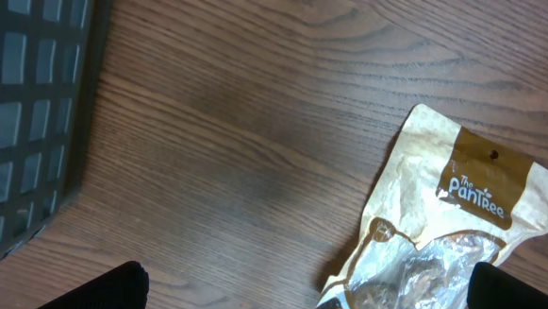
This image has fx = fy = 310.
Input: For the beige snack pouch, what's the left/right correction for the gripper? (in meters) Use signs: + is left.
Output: -0.130
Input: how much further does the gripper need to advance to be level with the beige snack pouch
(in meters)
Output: 0.139
